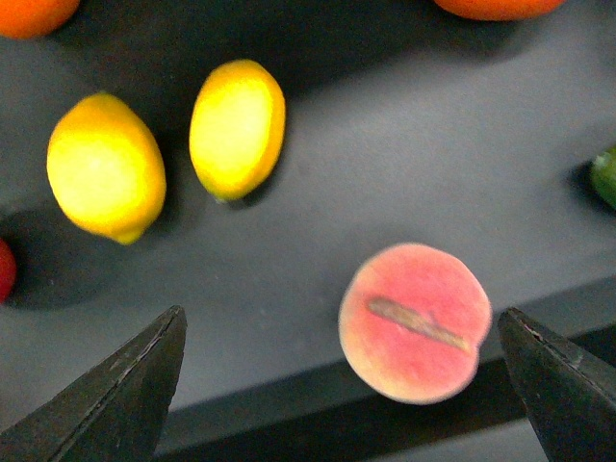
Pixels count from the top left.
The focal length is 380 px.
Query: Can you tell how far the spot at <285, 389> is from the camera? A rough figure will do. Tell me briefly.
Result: 253 mm from the camera.
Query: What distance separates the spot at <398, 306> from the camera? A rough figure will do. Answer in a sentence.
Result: It's about 197 mm away.
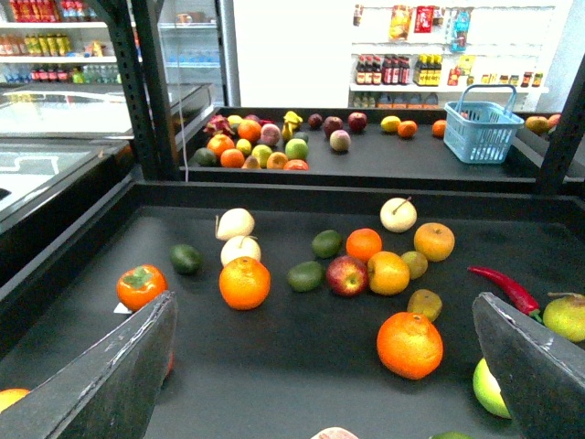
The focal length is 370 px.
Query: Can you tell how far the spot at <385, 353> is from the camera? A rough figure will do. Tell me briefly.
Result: 553 mm from the camera.
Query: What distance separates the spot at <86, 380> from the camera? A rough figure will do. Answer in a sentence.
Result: It's about 67 mm away.
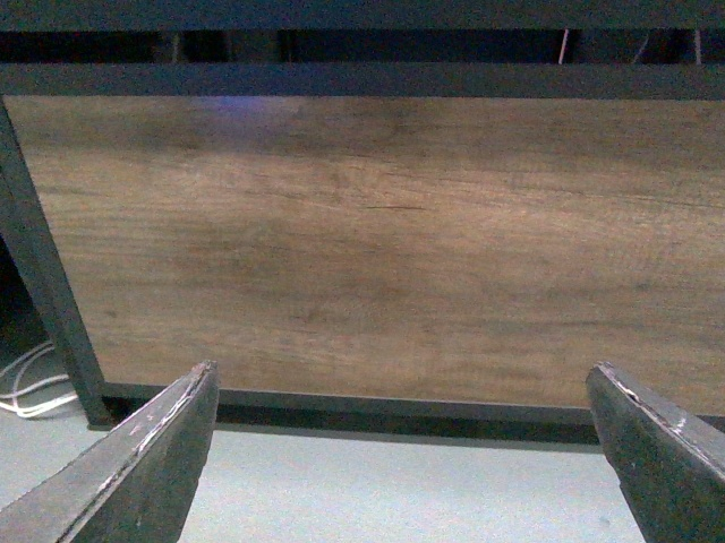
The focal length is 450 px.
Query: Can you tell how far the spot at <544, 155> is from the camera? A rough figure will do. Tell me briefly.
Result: 436 mm from the camera.
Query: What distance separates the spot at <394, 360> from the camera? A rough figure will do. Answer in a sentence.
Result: It's about 588 mm away.
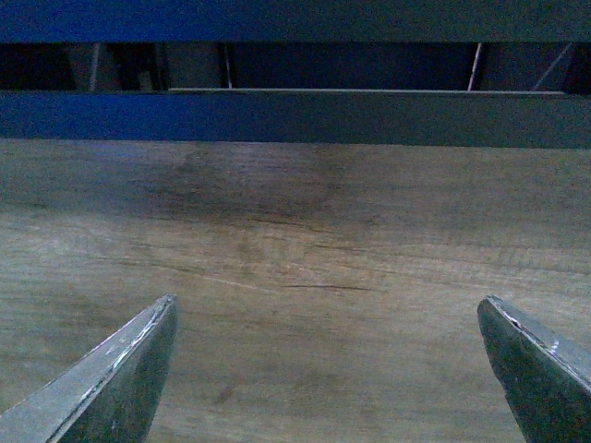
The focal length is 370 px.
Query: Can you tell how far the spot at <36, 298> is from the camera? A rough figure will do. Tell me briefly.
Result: 285 mm from the camera.
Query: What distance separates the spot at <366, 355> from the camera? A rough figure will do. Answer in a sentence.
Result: It's about 290 mm away.
